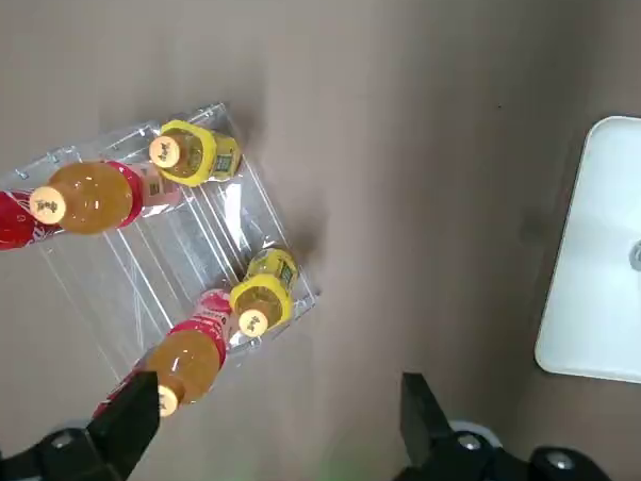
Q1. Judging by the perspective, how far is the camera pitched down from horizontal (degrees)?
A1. 80

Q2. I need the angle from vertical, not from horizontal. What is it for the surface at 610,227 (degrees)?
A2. 89

